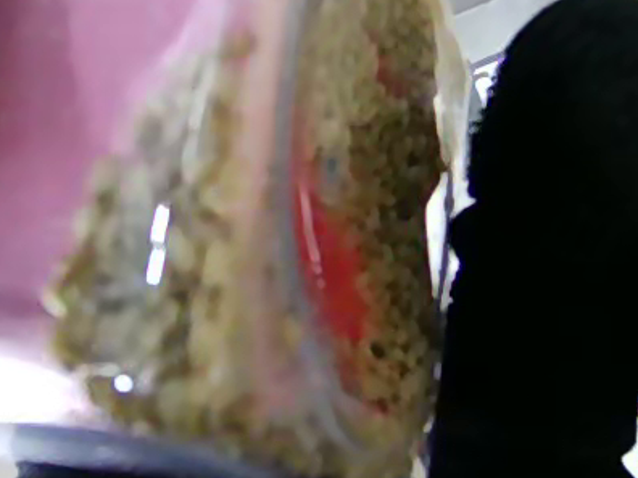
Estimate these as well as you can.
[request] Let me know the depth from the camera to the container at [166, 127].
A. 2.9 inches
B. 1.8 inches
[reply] A
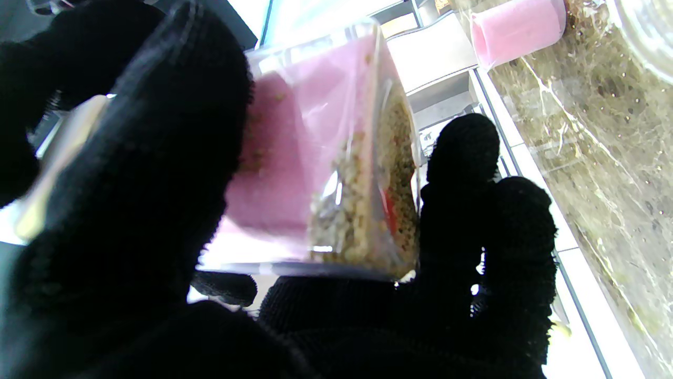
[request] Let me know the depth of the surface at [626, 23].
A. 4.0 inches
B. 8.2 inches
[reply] A
